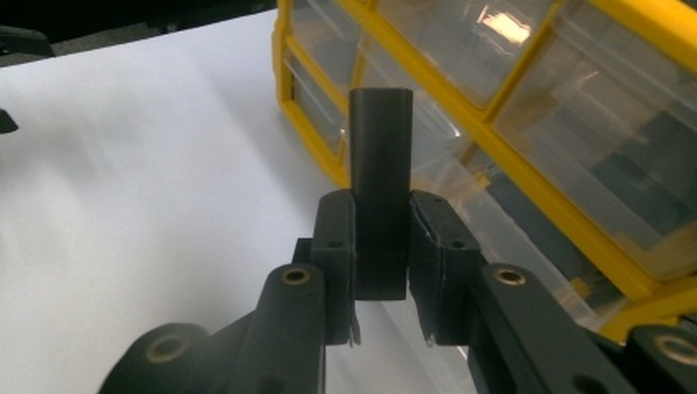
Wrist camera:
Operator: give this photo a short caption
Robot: gripper holding a dark block
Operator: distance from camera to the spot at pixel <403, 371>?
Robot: 331 mm
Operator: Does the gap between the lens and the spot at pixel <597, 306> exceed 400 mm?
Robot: nope
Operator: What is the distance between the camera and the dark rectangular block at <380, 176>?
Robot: 96 mm
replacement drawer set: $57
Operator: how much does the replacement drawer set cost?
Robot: the replacement drawer set costs $57.
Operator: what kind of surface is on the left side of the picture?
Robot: a plain white surface
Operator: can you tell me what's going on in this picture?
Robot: a black robot gripper is holding a dark rectangular block over a white surface, next to a yellow-framed unit with clear drawers.
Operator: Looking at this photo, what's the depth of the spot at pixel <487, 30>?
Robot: 192 mm
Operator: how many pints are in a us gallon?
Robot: 8 pints
